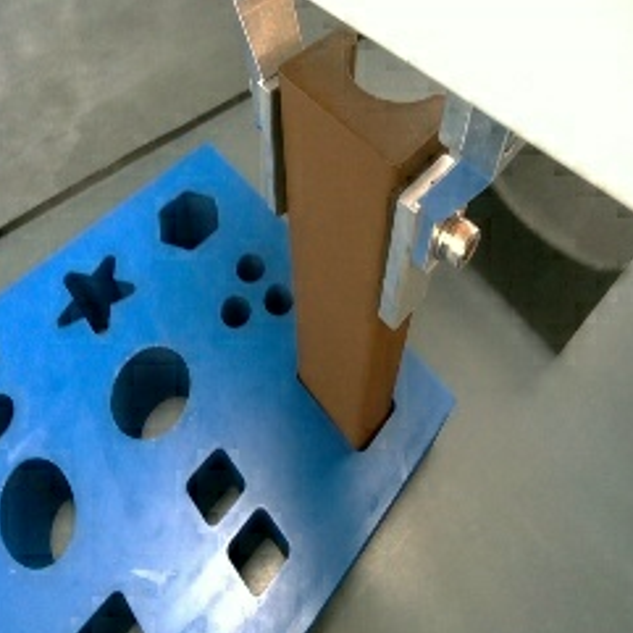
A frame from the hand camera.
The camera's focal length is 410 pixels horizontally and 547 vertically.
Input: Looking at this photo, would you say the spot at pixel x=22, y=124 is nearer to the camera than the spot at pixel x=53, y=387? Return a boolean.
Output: false
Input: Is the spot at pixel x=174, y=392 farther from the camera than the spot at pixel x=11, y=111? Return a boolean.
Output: false
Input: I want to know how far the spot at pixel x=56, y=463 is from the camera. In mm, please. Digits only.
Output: 205
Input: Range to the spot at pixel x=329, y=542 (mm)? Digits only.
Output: 193
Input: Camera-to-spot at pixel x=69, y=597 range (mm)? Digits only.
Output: 179
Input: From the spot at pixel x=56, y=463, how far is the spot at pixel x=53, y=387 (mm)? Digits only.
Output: 34
